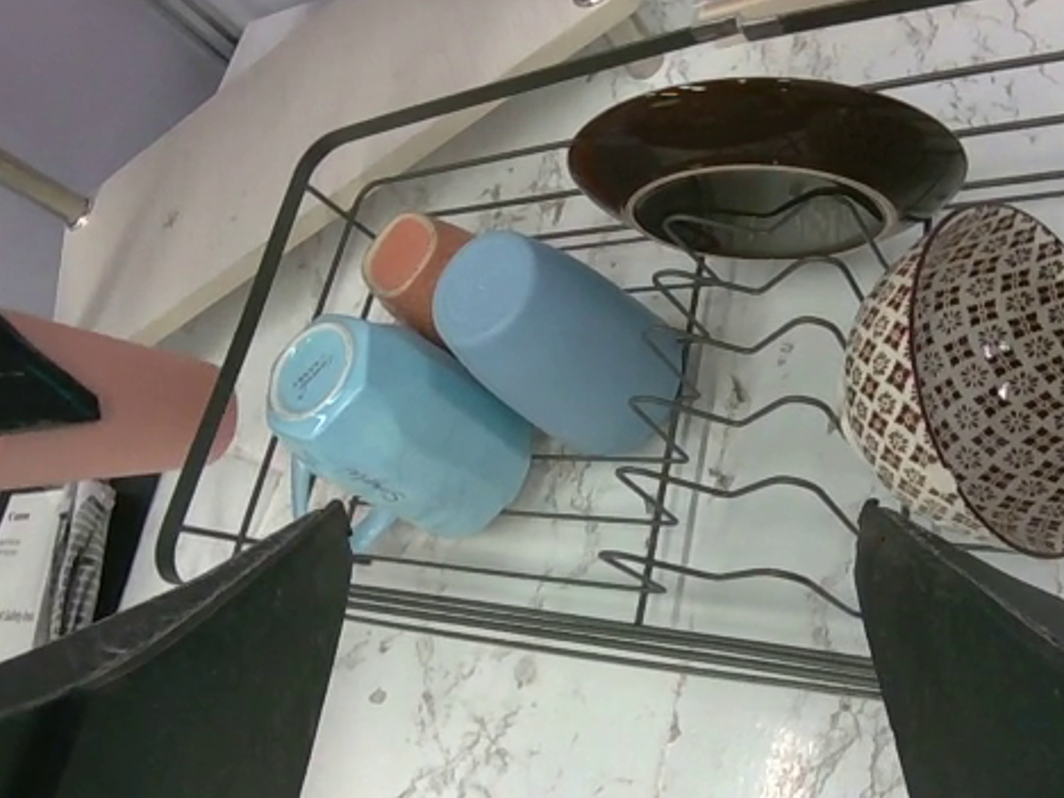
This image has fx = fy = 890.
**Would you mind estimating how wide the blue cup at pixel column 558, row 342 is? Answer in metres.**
Approximately 0.067 metres.

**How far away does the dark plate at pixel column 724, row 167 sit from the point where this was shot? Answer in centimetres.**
Approximately 32.1 centimetres.

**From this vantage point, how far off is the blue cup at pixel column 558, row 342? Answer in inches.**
Approximately 14.0 inches.

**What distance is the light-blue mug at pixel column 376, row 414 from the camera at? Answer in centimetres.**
Approximately 36.8 centimetres.

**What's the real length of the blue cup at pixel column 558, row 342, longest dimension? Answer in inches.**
Approximately 4.7 inches.

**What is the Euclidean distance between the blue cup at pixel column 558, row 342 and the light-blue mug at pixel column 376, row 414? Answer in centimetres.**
Approximately 8.3 centimetres.

